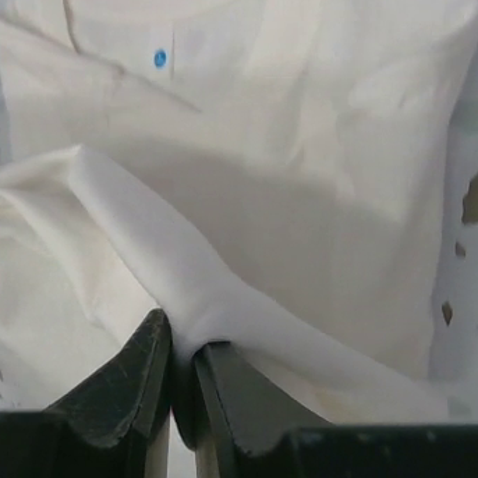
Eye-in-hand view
Is the gripper currently to the right of the cloth at pixel (272, 77), so that it must move left? Write 1 for yes and 0 for no.
Answer:
0
How far forward of the tool tip is the cloth at pixel (272, 77), along the tool axis?
Answer:
133 mm in the pointing direction.
